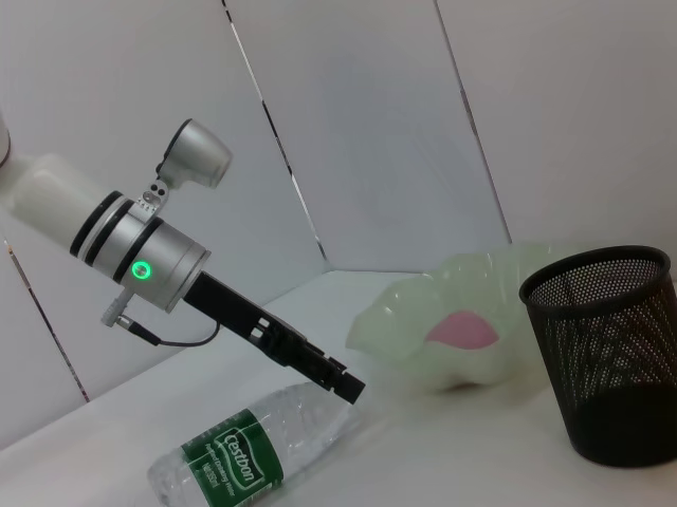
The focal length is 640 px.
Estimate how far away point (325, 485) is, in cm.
45.8
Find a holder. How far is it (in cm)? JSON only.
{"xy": [609, 358], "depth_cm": 35.0}
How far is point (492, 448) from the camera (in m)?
0.43
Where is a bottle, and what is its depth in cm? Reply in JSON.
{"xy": [249, 458], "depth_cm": 45.9}
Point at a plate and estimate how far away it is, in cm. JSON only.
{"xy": [391, 318], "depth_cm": 61.4}
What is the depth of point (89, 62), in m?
0.84
